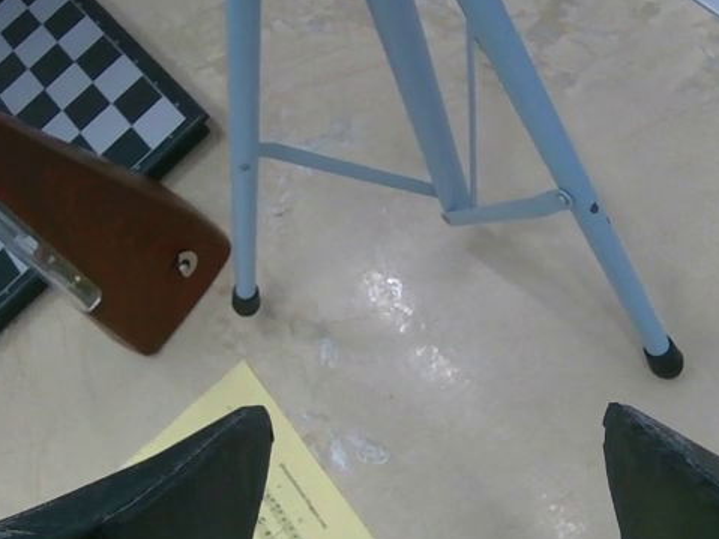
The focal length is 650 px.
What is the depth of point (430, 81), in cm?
31.5
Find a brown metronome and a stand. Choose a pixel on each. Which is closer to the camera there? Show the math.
Brown metronome: at (119, 242), depth ≈ 41.2 cm
Stand: at (415, 77), depth ≈ 30.5 cm
Comparison: 30.5 < 41.2
Closer to the camera: stand
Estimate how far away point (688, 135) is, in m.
0.430
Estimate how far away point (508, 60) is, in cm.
25.0
